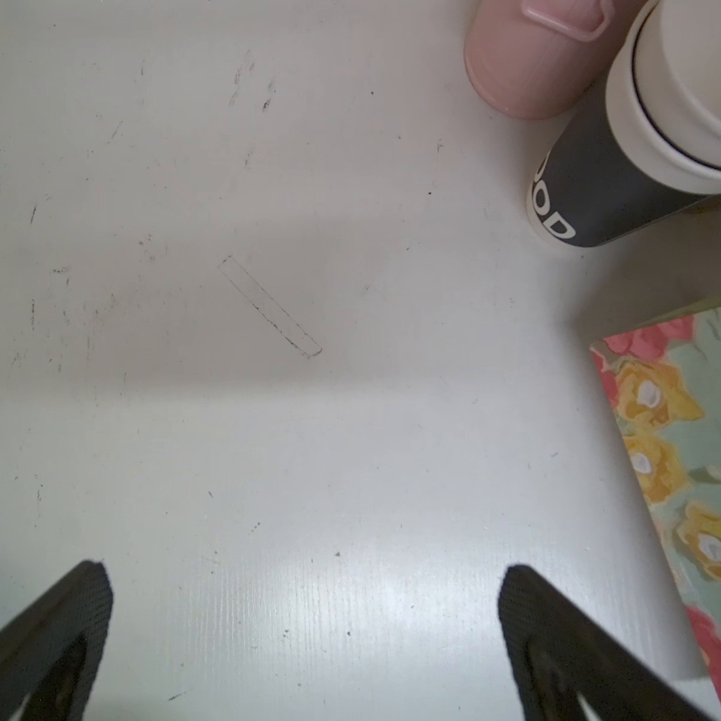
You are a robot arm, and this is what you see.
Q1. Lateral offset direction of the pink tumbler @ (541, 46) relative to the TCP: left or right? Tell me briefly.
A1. The pink tumbler @ (541, 46)? right.

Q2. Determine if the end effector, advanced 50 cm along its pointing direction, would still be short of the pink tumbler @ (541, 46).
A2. No

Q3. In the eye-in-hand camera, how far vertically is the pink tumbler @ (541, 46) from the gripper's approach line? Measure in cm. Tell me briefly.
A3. Go 13.5 cm up.

